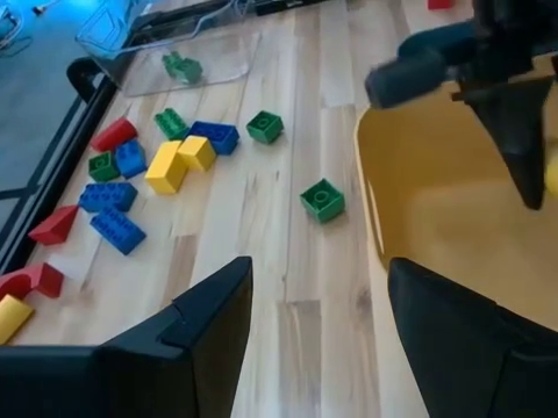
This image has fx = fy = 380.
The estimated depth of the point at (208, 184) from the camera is 45.0 centimeters.
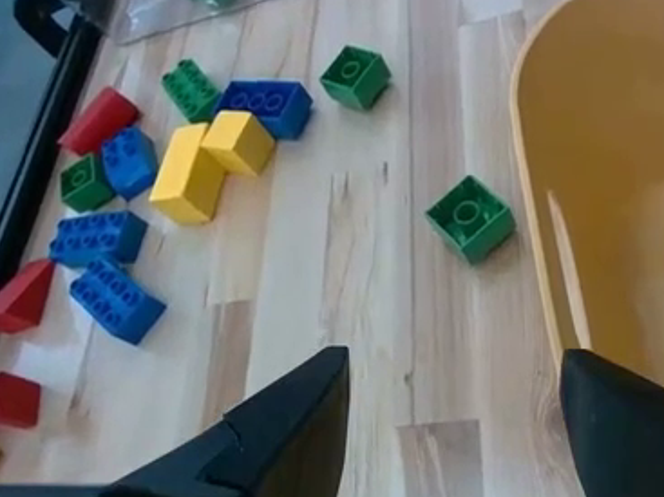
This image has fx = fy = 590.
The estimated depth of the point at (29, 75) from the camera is 271.7 centimeters.
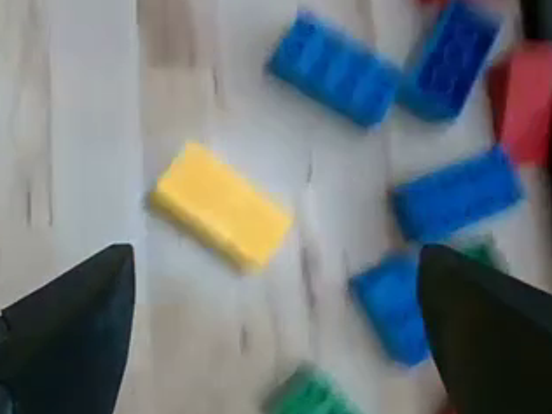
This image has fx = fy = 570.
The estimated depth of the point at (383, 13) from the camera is 32.1 centimeters.
